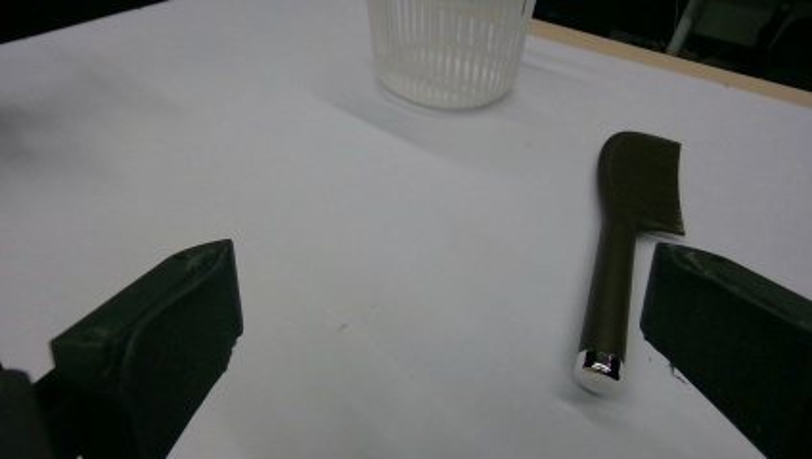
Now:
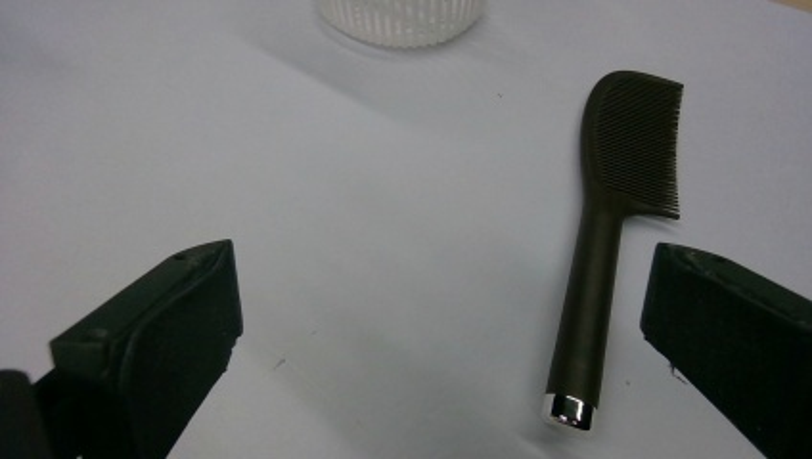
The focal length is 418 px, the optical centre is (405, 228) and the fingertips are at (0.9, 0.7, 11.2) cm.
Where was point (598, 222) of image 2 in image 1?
[616, 231]
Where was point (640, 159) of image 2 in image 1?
[649, 192]
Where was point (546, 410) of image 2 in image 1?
[579, 364]
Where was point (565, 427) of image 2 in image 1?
[597, 377]
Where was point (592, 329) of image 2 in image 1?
[615, 305]
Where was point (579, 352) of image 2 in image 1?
[605, 323]
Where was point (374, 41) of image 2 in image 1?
[424, 103]
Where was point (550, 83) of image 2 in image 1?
[569, 138]
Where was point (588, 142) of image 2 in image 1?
[605, 178]
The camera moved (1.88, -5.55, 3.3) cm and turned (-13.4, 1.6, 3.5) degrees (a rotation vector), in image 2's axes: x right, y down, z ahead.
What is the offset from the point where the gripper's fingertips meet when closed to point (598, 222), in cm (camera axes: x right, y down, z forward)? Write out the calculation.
Match in image 1: (616, 231)
Lens distortion: small
With the camera's turn undone = (616, 231) rotated by (13.4, -1.6, -3.5) degrees = (604, 119)
Parallax in y = 119 − 222 = -103 px
Pixels from centre = 119 − 228 = -109 px
Depth = (focal length × move down − pixels from centre × move ahead) ÷ parallax = (418 × (-5.55) − (-109) × 3.3) ÷ (-103) = (-2319.9 − (-359.7)) ÷ (-103) = -1960.2 ÷ (-103) = 19.0 cm
Right of the camera = (x − centre x) × depth ÷ focal length = (598 − 405) × 19.0 ÷ 418 = 8.8 cm
Down from the camera = (y − centre y) × depth ÷ focal length = (222 − 228) × 19.0 ÷ 418 = -0.3 cm
Offset = (right, down, depth) − fingertips = (8.8, -0.3, 19.0) − (0.9, 0.7, 11.2) = (7.9, -1.0, 7.8) cm
Between the fingers? no
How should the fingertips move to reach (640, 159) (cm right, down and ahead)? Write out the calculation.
Match in image 1: (649, 192)
Lens distortion: small
With the camera's turn undone = (649, 192) rotated by (13.4, -1.6, -3.5) degrees = (640, 76)
Parallax in y = 76 − 159 = -83 px
Pixels from centre = 76 − 228 = -152 px
Depth = (focal length × move down − pixels from centre × move ahead) ÷ parallax = (418 × (-5.55) − (-152) × 3.3) ÷ (-83) = (-2319.9 − (-501.6)) ÷ (-83) = -1818.3 ÷ (-83) = 21.9 cm
Right of the camera = (x − centre x) × depth ÷ focal length = (640 − 405) × 21.9 ÷ 418 = 12.3 cm
Down from the camera = (y − centre y) × depth ÷ focal length = (159 − 228) × 21.9 ÷ 418 = -3.6 cm
Offset = (right, down, depth) − fingertips = (12.3, -3.6, 21.9) − (0.9, 0.7, 11.2) = (11.4, -4.3, 10.7) cm
Between the fingers? no
